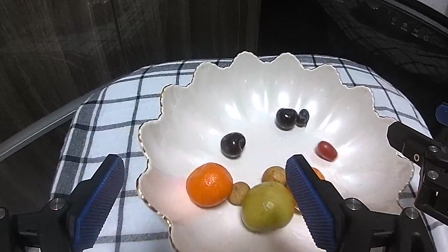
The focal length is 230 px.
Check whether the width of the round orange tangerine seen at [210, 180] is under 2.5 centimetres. No.
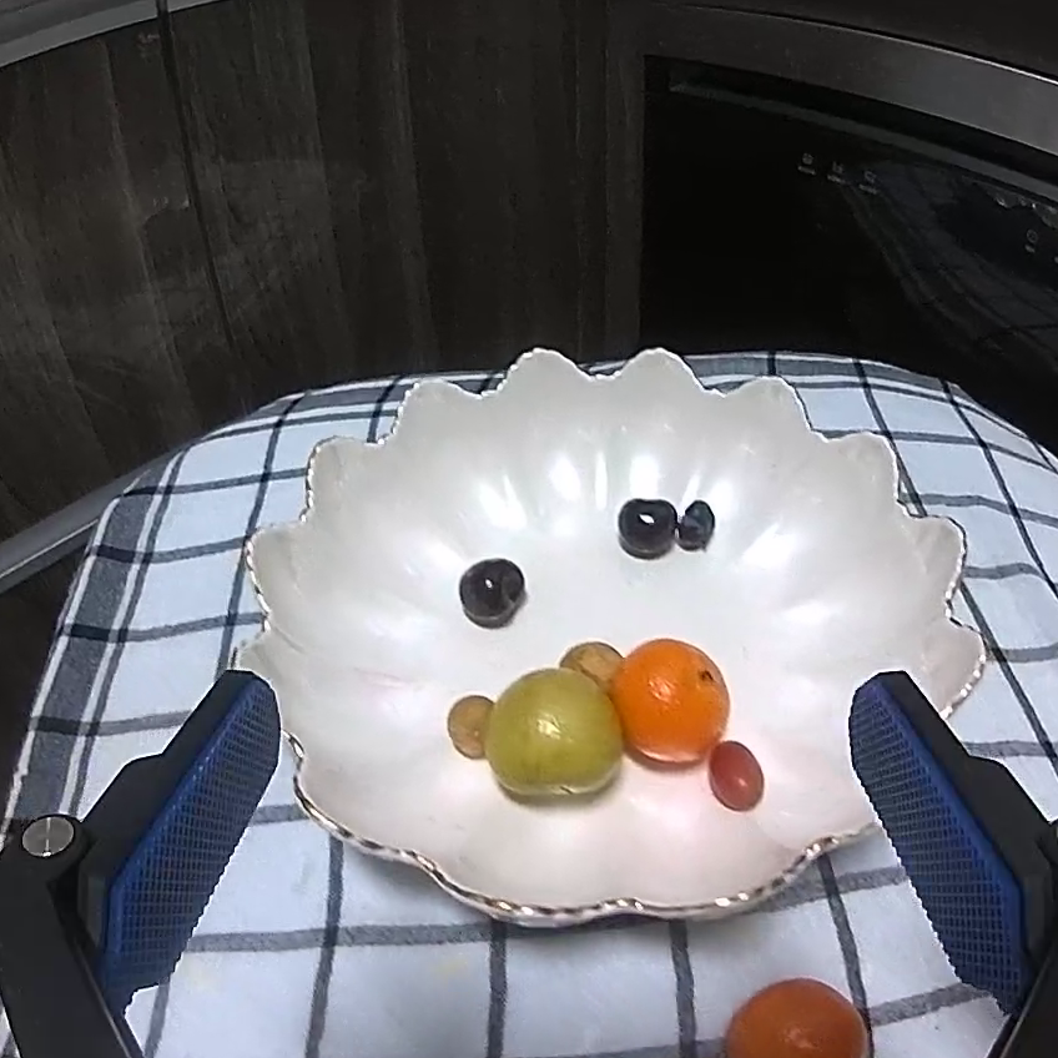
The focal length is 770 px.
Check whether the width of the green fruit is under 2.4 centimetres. No.
